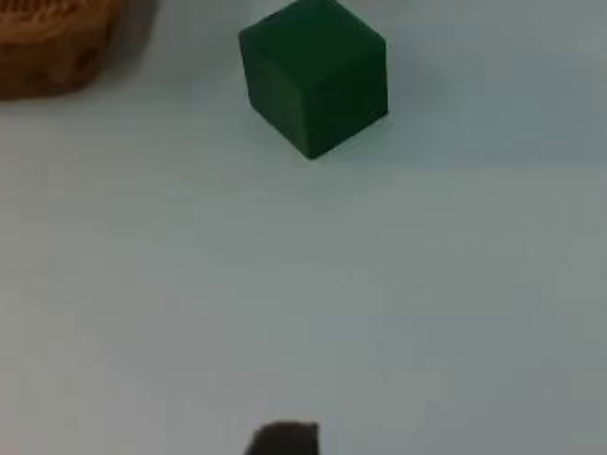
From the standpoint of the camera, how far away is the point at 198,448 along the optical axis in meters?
0.433

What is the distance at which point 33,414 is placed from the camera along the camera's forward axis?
44.9 cm

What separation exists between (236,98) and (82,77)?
0.077 meters

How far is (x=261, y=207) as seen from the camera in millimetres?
507

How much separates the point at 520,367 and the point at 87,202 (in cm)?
21.2

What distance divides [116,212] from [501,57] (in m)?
0.208

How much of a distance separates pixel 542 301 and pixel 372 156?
0.111 m

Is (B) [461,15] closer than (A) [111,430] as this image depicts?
No

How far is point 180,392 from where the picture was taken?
0.450 meters

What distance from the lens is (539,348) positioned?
44.9cm

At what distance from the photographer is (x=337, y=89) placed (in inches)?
19.72

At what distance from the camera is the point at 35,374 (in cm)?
46.1

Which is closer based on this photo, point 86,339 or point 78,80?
point 86,339

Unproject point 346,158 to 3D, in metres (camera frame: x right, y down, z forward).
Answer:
(0.021, -0.033, 0.522)

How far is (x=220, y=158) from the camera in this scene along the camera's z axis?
52.8cm

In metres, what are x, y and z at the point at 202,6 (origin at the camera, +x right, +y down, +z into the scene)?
(-0.055, -0.120, 0.599)

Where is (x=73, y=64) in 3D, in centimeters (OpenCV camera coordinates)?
(-11.1, -7.9, 54.0)

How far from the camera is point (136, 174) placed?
526 millimetres

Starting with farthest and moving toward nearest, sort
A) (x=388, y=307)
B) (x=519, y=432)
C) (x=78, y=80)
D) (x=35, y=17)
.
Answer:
(x=78, y=80)
(x=35, y=17)
(x=388, y=307)
(x=519, y=432)

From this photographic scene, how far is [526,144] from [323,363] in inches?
5.99

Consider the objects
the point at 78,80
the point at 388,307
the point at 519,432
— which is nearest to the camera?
the point at 519,432

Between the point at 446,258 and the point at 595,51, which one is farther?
the point at 595,51

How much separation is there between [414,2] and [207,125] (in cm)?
13.6
